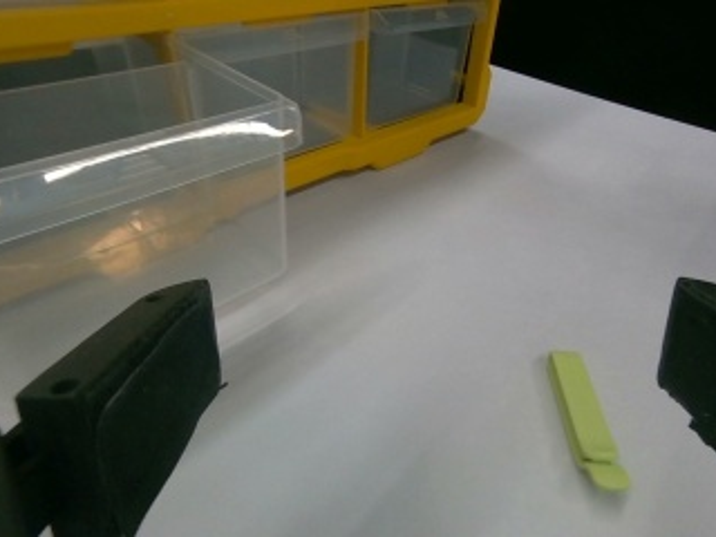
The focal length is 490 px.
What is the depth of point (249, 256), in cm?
19.8
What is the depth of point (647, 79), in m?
0.756
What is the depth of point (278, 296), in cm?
24.3
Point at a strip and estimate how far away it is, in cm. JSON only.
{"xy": [587, 421], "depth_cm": 18.8}
